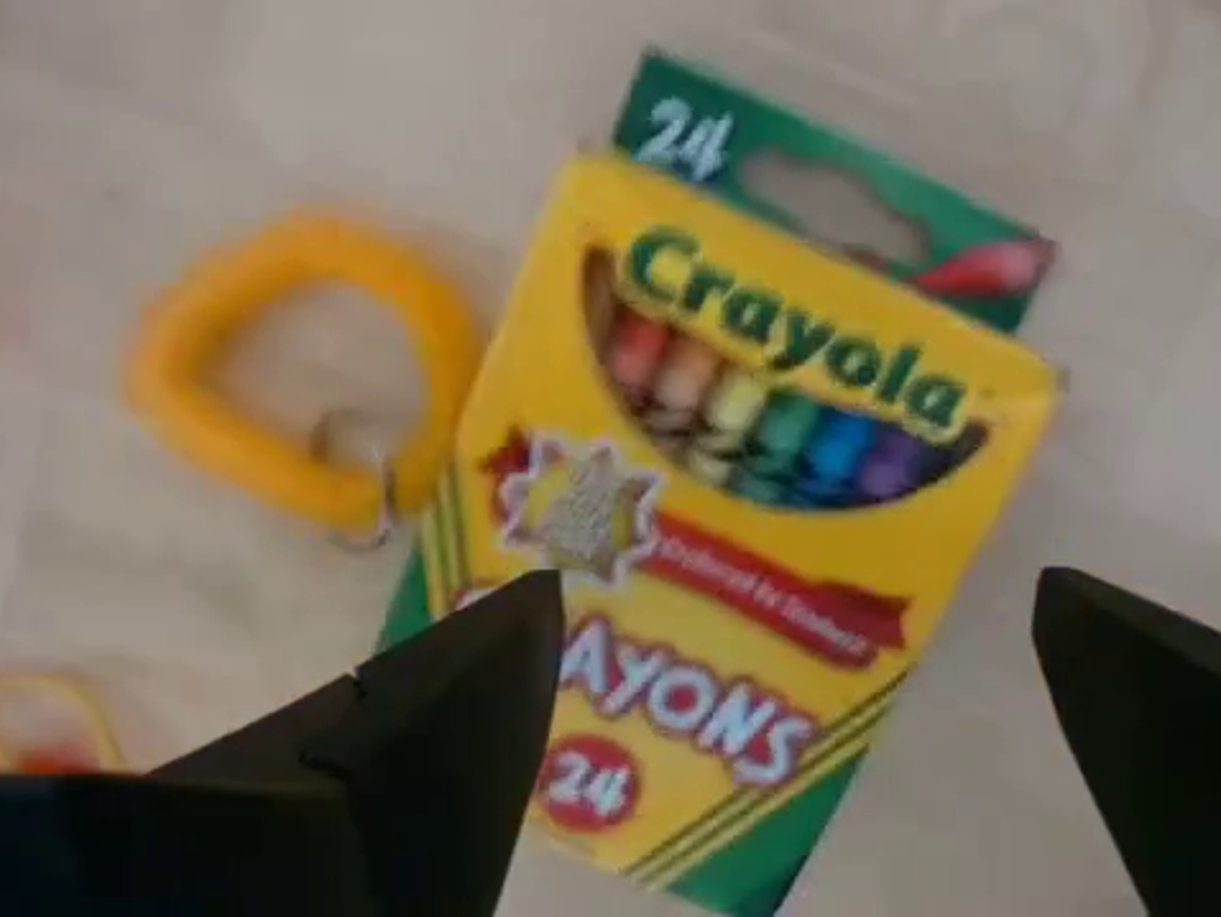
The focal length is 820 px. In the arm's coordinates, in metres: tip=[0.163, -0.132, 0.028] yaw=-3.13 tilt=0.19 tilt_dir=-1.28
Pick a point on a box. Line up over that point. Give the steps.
Box: at (752, 484)
Where the gripper would land: (792, 571)
Offset right in the image: about -0.006 m
Offset up in the image: about 0.013 m
Image right, in the arm's axes = (cos(yaw), sin(yaw)) = (cos(-3.13), sin(-3.13)) = (-1.000, -0.012)
Image up, in the arm's axes = (-sin(yaw), cos(yaw)) = (0.012, -1.000)
Move = offset right * image right + offset up * image up = -0.006 * (-1.000, -0.012) + 0.013 * (0.012, -1.000) = (0.006, -0.013) m
New position = tip + move = (0.163, -0.132) + (0.006, -0.013) = (0.169, -0.145) m
Length of the move = sqrt(0.006^2 + (-0.013)^2) = 0.014 m
Lined up to begin with (within 0.02 m)? 0.014 < 0.02, so yes
